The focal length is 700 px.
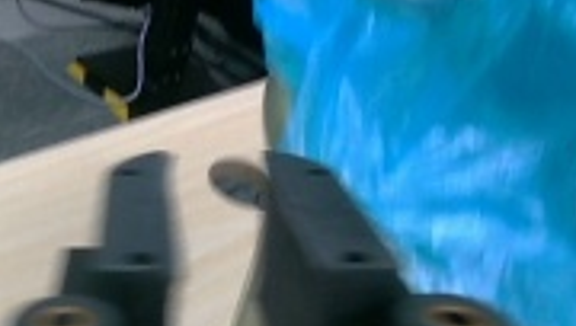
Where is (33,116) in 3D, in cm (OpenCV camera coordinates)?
(-56.1, -10.3, 146.3)

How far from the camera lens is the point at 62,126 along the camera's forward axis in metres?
1.475

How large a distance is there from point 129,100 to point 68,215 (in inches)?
48.79

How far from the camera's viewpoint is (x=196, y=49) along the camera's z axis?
1709 mm

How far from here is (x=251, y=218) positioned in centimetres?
44.2

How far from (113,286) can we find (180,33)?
156.7 cm

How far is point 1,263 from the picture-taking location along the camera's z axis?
0.340m

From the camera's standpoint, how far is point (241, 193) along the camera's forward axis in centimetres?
46.2

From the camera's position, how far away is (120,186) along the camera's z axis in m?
0.102

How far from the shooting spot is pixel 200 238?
16.17 inches

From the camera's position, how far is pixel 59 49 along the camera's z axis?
170.8 centimetres

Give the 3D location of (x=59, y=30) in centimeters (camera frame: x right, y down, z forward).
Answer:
(-61.0, -35.5, 178.0)

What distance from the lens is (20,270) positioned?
34.2 cm

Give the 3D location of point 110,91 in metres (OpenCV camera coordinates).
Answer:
(-0.420, -0.170, 1.596)
